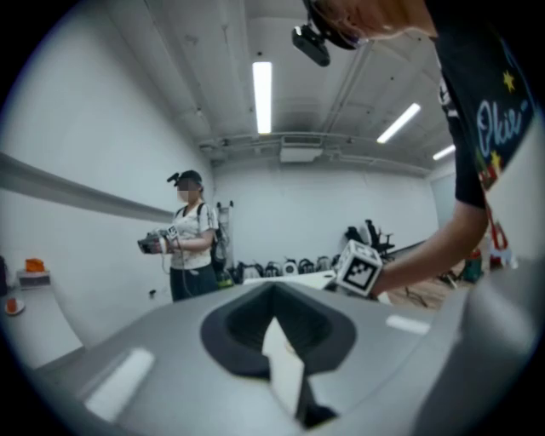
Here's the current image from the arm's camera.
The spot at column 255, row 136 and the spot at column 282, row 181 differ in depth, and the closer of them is the spot at column 255, row 136.
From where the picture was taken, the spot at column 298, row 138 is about 2.5m away.
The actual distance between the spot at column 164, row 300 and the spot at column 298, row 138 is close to 3.7m.
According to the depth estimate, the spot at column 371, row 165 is 3.5m from the camera.
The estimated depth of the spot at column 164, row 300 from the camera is 1.2m.
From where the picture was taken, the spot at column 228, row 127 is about 2.3m away.
